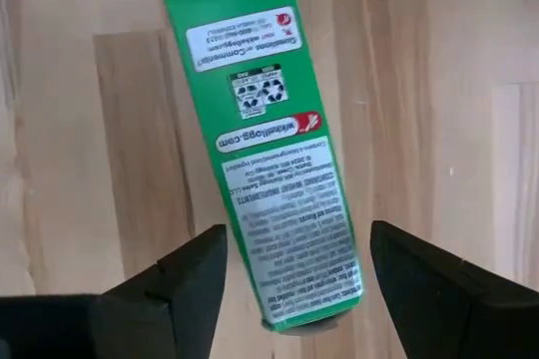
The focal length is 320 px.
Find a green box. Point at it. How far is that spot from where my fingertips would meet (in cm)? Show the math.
Where the fingertips would meet: pixel (303, 234), depth ≈ 10.9 cm
Green box: pixel (243, 46), depth ≈ 9.9 cm
Forward = object depth - fingertip depth = 9.9 - 10.9 = -1.0 cm
Right of the fingertips ≈ -2.0 cm
Down from the fingertips ≈ -6.0 cm
Total distance = sqrt(forward^2 + right^2 + down^2) = sqrt((-1.0)^2 + (-2.0)^2 + (-6.0)^2) = 6.4 cm
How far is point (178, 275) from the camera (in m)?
0.07
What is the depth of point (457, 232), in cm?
19.0
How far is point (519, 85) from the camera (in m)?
0.18
